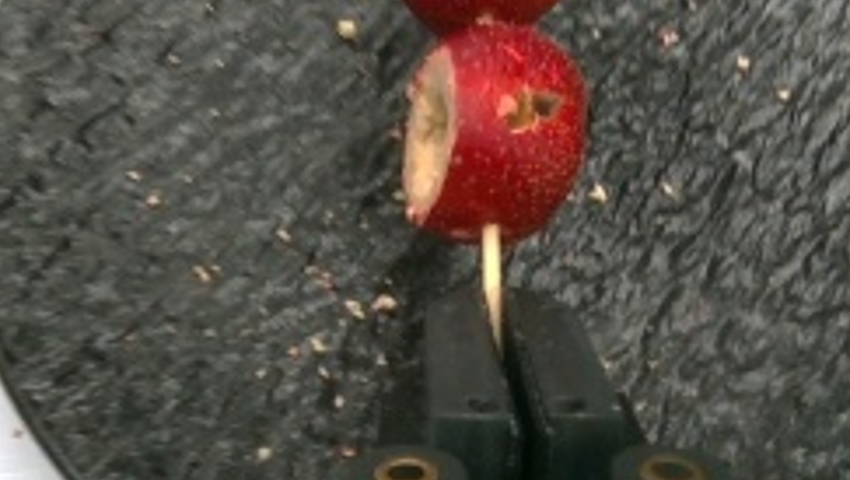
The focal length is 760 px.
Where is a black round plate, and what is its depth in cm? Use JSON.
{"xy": [785, 250], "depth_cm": 15.6}
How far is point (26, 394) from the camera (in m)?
0.12
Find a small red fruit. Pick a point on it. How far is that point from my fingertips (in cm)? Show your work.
Where the fingertips would meet: at (481, 359), depth ≈ 11.4 cm
Small red fruit: at (494, 127), depth ≈ 9.5 cm
Ahead = object depth − fingertip depth = 9.5 − 11.4 = -1.9 cm
Right of the fingertips ≈ 0.0 cm
Down from the fingertips ≈ -3.0 cm
Straight-line distance = √(ahead² + right² + down²) = √((-1.9)² + 0.0² + (-3.0)²) = 3.6 cm
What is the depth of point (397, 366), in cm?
13.9
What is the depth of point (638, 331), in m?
0.15
